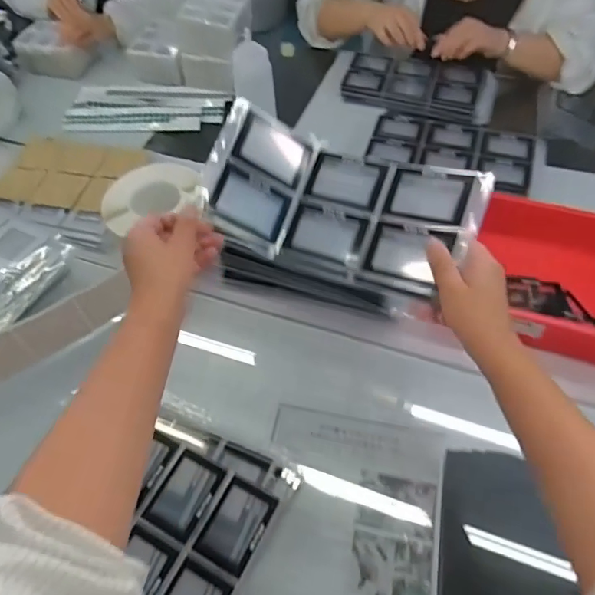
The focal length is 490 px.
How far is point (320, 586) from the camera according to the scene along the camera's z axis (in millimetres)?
535

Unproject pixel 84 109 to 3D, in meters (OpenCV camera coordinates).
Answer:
(-0.442, -0.391, 1.014)

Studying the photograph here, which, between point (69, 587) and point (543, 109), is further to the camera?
point (543, 109)

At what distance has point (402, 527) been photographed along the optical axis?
55.9 centimetres

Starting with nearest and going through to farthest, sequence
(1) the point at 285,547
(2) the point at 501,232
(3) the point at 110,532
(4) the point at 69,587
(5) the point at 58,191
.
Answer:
(4) the point at 69,587
(3) the point at 110,532
(1) the point at 285,547
(2) the point at 501,232
(5) the point at 58,191

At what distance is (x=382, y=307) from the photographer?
2.204 feet

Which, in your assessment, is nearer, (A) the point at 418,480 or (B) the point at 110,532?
(B) the point at 110,532

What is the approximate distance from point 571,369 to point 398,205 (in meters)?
0.41

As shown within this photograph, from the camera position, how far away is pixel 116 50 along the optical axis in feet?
3.94

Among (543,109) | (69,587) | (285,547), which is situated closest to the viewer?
(69,587)

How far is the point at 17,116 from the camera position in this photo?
103.8 centimetres

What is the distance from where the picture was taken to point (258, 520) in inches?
20.90

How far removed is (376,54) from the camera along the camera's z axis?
107.5 cm

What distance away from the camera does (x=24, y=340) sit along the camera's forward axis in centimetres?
66.4

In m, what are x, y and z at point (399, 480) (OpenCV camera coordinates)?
(0.124, 0.222, 0.592)

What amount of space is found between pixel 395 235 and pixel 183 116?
66.9cm

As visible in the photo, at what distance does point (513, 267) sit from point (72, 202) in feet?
2.49

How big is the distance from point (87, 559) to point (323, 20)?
3.721 feet

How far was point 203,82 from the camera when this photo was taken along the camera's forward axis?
1.07 meters

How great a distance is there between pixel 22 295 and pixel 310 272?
0.43 meters

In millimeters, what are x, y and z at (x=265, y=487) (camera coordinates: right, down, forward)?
(-36, 215, 552)

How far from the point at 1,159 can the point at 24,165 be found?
0.16 m

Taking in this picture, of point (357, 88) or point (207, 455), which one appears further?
point (357, 88)
